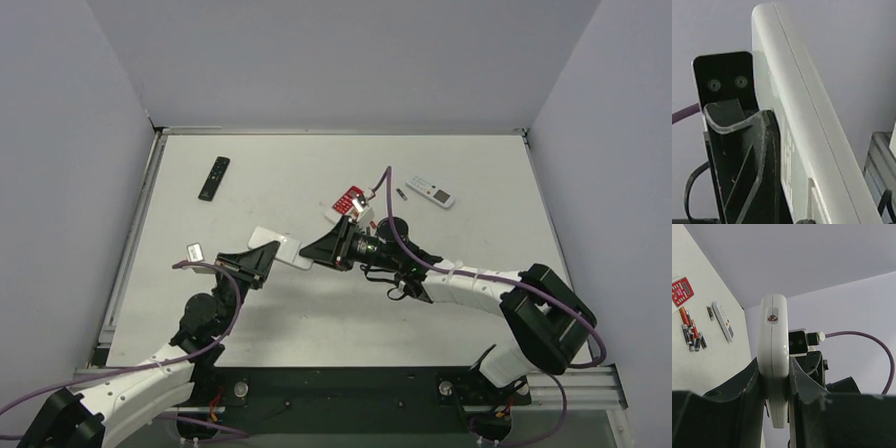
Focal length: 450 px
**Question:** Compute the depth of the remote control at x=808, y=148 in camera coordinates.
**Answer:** 140 mm

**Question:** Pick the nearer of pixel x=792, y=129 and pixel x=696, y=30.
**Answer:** pixel x=792, y=129

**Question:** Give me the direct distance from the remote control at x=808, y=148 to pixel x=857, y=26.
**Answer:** 517 mm

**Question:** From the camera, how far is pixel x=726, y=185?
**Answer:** 253 mm

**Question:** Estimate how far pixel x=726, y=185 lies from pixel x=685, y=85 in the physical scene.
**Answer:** 415 mm

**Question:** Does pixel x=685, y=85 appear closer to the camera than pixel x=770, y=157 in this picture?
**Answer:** no

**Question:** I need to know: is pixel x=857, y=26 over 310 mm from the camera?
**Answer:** yes

